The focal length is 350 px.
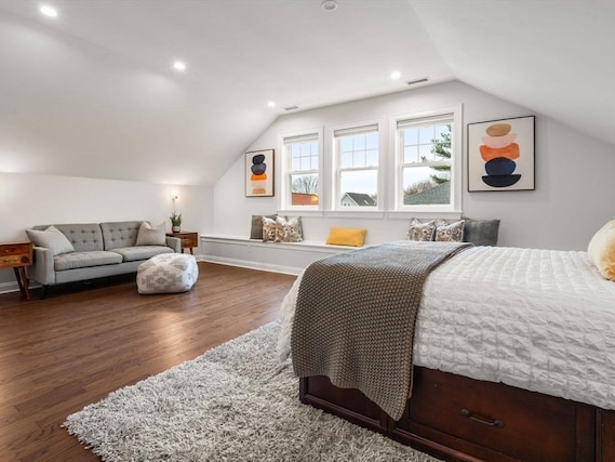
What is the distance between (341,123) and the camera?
537 centimetres

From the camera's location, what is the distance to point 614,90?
2.24 meters

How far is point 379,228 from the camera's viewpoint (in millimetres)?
5063

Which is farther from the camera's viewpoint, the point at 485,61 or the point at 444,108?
the point at 444,108

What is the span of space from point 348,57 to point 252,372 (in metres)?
3.24

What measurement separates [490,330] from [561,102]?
2.90 m

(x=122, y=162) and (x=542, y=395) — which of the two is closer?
(x=542, y=395)

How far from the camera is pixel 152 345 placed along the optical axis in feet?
8.57

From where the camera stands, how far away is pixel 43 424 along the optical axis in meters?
1.68

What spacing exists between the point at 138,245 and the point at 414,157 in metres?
4.27

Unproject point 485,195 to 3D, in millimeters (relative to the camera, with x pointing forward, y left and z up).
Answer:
(4288, -2231, 446)

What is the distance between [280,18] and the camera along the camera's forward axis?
2939 millimetres

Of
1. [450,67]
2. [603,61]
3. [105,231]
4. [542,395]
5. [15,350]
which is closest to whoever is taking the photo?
[542,395]

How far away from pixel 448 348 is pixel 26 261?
4.51m

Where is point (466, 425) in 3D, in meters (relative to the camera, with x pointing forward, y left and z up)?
(1.37, -0.64, -0.78)

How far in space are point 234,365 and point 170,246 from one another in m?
3.59

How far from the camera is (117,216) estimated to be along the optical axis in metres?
5.51

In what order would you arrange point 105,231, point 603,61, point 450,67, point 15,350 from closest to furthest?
1. point 603,61
2. point 15,350
3. point 450,67
4. point 105,231

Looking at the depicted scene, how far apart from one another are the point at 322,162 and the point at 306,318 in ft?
13.7

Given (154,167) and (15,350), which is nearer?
(15,350)

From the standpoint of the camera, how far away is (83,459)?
1.45 m

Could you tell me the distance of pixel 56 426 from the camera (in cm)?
166

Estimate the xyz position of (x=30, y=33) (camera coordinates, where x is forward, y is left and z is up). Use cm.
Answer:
(310, 245, 175)
